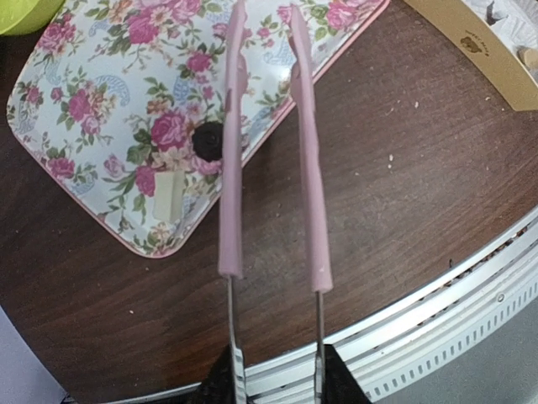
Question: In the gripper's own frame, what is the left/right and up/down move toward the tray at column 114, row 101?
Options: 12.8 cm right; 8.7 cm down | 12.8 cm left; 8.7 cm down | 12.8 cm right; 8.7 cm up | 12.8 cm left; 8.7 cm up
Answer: 12.8 cm left; 8.7 cm up

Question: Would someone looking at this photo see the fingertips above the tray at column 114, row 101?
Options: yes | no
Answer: no

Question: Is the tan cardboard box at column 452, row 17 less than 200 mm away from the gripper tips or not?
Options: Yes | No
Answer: No

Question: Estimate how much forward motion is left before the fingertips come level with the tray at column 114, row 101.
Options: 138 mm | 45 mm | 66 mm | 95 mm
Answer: 138 mm

